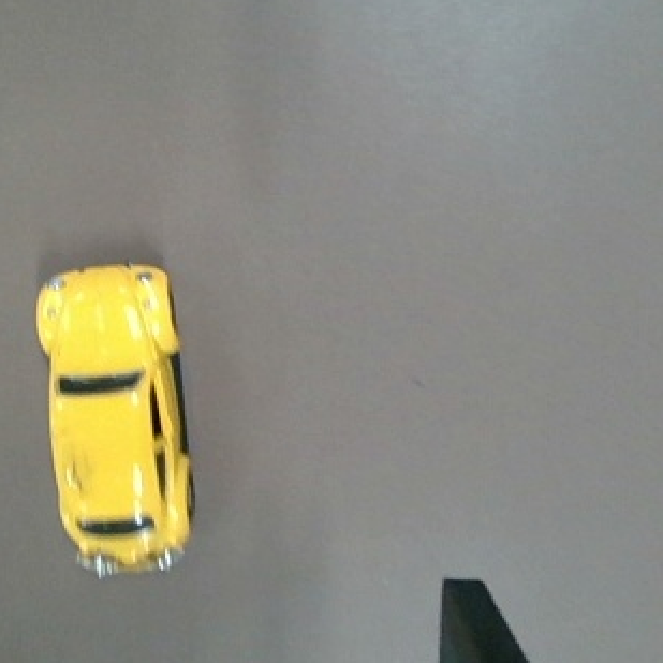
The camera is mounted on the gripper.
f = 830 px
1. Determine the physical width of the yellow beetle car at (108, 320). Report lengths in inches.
1.9 in.
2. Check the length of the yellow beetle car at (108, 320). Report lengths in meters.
0.105 m.
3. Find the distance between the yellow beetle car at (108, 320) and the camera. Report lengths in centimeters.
27.3 cm.
